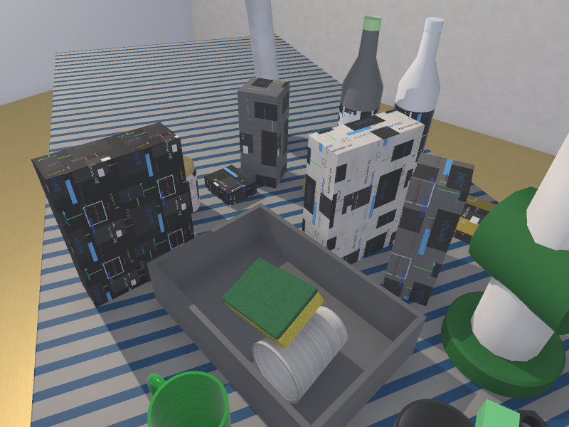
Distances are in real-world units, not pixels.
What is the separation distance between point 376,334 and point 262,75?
565mm

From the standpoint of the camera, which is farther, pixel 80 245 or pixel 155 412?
pixel 80 245

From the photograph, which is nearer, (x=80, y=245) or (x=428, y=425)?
(x=428, y=425)

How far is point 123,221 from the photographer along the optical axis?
535 millimetres

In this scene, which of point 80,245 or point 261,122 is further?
point 261,122

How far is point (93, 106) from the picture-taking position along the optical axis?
1088 millimetres

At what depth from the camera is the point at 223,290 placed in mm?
607

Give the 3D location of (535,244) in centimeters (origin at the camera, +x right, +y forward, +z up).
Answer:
(24.9, 40.7, -3.1)

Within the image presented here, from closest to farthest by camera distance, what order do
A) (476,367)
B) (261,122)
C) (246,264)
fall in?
(476,367) < (246,264) < (261,122)

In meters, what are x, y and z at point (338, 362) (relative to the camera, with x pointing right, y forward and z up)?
(0.069, 0.519, -0.188)

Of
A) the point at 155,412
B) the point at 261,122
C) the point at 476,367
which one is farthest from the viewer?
the point at 261,122

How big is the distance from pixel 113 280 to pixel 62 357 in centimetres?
11.2

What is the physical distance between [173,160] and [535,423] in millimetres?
529

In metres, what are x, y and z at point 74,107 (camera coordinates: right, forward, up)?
(-0.552, 1.081, 0.279)

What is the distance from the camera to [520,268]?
0.42 meters

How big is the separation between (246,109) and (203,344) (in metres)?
0.41

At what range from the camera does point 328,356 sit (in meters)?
0.47

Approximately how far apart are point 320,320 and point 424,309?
19.2 centimetres

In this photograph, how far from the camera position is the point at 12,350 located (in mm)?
1372

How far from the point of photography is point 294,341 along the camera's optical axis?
0.46 metres

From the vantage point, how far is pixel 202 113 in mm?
1073

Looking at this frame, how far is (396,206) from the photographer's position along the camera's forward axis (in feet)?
2.10

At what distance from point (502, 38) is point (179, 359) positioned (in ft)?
8.55
